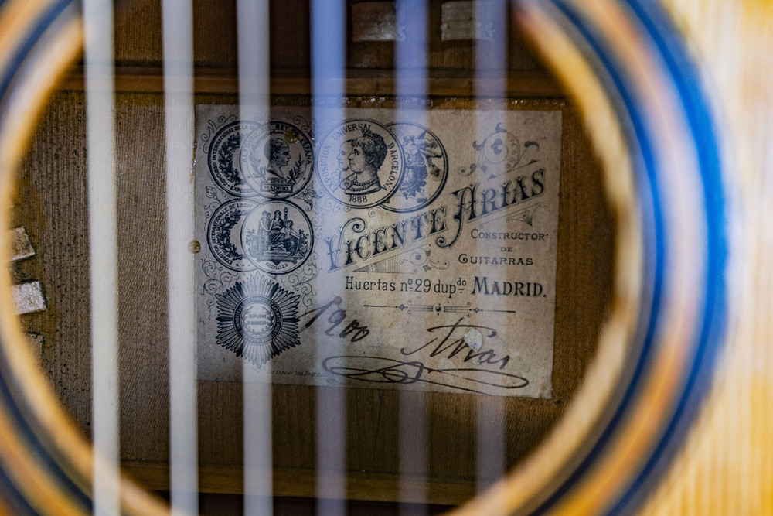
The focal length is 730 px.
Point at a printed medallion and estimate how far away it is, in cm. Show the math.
Pixel: (257, 319)
Edge pixels: (233, 286), (280, 352)
Size in pixels = √((280 − 233)² + (352 − 286)²) = 81 px
Real size ≈ 1.5 cm
Distance from the camera = focal length × real size / size in pixels = 730 × 1.5 / 81 = 13.5 cm
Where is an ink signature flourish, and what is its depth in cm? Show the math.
Pixel: (420, 374)
Edge pixels: (322, 364), (528, 383)
Size in pixels = √((528 − 322)² + (383 − 364)²) = 207 px
Real size ≈ 3.8 cm
Distance from the camera = focal length × real size / size in pixels = 730 × 3.8 / 207 = 13.4 cm
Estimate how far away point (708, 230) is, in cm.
12.2
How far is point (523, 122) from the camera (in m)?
0.13
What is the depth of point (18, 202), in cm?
13.9
